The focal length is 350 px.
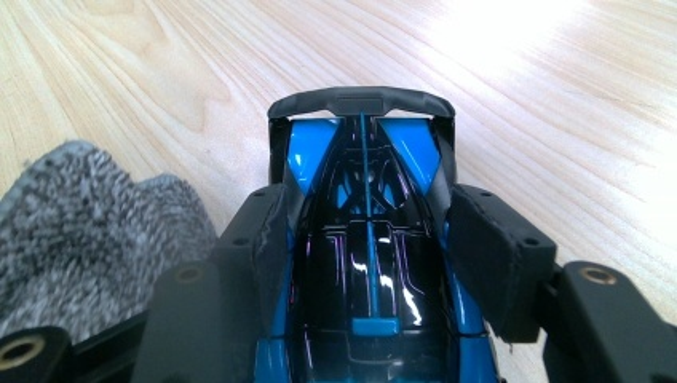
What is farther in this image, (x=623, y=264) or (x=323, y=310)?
(x=623, y=264)

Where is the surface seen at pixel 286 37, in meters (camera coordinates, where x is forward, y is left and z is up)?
(0.211, 0.031, 0.094)

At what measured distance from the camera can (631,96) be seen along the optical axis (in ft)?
0.574

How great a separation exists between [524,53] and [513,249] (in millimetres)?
175

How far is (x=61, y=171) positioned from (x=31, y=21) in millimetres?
221

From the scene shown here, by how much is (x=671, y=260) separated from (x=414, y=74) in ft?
0.446

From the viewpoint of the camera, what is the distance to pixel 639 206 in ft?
0.459

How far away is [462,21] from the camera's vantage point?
0.709 ft

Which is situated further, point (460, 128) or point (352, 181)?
point (460, 128)

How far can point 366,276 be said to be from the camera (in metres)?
0.083

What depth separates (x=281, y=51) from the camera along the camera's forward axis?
20.3 cm

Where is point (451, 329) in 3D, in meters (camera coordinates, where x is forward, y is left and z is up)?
(0.080, -0.026, -0.032)

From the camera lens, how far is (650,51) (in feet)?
0.638

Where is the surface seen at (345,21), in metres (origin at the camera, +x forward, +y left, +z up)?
(0.220, -0.005, 0.108)

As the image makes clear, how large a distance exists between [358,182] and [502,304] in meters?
0.046

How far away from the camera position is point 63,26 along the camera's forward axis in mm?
224

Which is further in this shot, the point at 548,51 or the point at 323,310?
the point at 548,51

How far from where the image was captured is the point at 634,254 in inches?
5.07

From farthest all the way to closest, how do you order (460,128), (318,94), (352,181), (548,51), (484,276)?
(548,51)
(460,128)
(318,94)
(352,181)
(484,276)

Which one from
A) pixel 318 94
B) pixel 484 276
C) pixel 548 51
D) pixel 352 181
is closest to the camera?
pixel 484 276

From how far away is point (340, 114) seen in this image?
0.368ft

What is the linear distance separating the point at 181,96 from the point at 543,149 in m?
0.182
